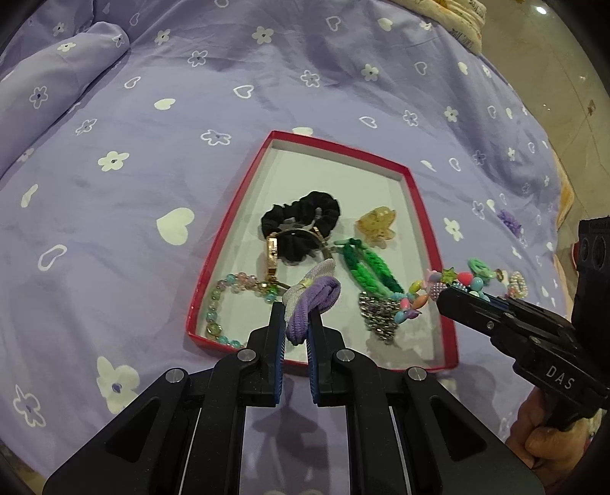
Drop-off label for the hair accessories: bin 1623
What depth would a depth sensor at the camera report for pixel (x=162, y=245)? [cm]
I'd say 18.0 cm.
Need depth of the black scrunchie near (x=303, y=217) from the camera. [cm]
It's about 22.6 cm away.
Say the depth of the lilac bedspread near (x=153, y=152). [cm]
I'd estimate 23.6 cm.
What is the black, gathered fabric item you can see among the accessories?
A black scrunchie
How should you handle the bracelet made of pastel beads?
Grip it gently and lift it slowly so that the string doesn't snap or snag on anything.
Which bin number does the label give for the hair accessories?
The label says the hair accessories go in bin 1623.
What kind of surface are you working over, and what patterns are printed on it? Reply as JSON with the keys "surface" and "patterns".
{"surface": "purple fabric sheet", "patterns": ["hearts", "flowers"]}
